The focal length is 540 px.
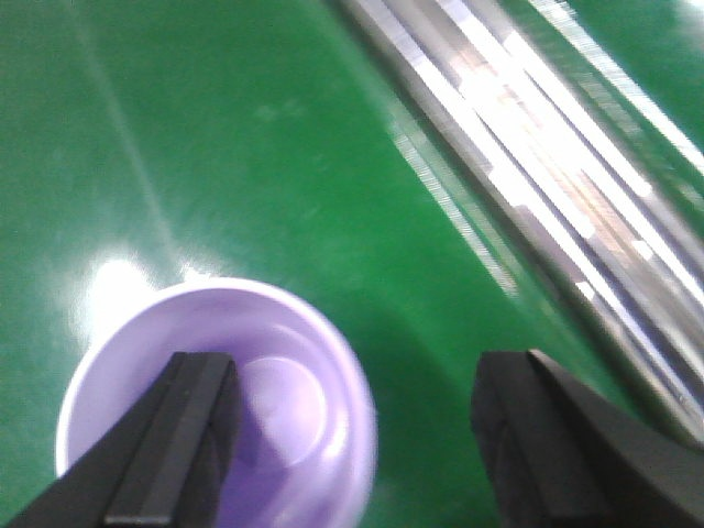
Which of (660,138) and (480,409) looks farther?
(660,138)

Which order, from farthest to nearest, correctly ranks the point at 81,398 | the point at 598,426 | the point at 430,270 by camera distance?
the point at 430,270 > the point at 81,398 > the point at 598,426

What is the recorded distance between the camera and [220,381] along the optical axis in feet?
0.34

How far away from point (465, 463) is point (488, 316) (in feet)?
0.21

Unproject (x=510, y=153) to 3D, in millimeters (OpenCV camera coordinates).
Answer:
(78, -44, 267)

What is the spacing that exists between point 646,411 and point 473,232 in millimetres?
107

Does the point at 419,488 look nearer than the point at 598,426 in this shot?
No

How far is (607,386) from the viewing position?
0.24 m

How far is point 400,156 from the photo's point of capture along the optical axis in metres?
0.27

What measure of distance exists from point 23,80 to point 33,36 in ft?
0.09

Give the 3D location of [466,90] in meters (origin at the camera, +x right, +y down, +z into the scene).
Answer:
(0.059, -0.078, 0.276)

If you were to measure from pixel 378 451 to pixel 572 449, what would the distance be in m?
0.14

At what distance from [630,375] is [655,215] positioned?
77mm

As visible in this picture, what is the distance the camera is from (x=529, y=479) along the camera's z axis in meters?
0.10

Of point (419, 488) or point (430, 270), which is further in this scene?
point (430, 270)

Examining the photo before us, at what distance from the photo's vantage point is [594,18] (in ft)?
0.94

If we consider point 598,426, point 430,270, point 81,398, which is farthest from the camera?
point 430,270

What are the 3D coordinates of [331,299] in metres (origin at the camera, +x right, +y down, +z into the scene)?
(-0.009, 0.025, 0.248)

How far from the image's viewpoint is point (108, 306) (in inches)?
9.79

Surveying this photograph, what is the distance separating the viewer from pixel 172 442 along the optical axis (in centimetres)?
8.6

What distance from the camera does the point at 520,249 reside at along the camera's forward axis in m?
0.25

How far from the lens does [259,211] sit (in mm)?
260
